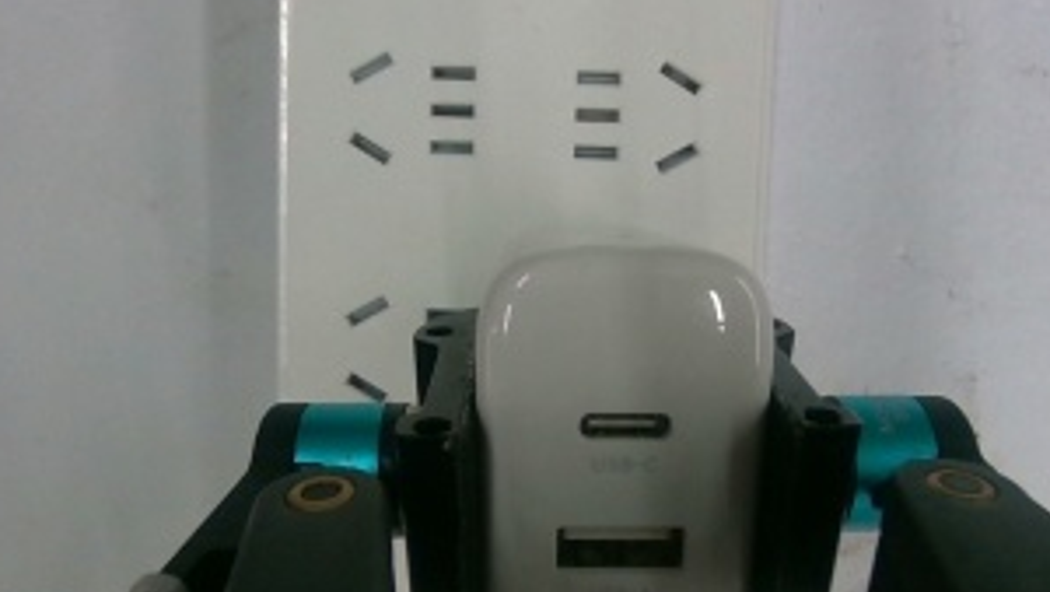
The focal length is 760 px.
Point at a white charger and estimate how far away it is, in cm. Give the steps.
Position in the image: (624, 331)
Edges: (488, 474), (757, 474)
Apparent span = 757 - 488 = 269 px
Real span ~ 3.3 cm
Distance from the camera = focal length * real span / apparent span = 760 * 3.3 / 269 = 9.3 cm
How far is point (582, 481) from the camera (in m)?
0.092
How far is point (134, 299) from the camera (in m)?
0.165
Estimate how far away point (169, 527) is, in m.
0.170
